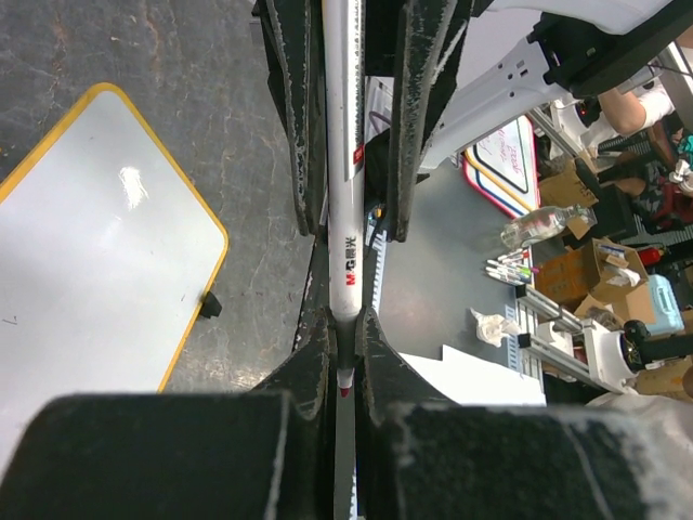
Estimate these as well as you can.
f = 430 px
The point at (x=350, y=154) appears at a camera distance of 0.113m.
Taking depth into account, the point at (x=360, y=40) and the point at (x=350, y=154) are 0.028m apart.
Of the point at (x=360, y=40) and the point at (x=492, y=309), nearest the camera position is the point at (x=360, y=40).
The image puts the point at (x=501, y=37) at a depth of 0.731m.
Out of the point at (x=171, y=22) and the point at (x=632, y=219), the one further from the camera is the point at (x=632, y=219).
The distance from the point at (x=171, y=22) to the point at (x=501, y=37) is 0.534m.
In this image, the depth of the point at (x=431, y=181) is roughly 0.851m.
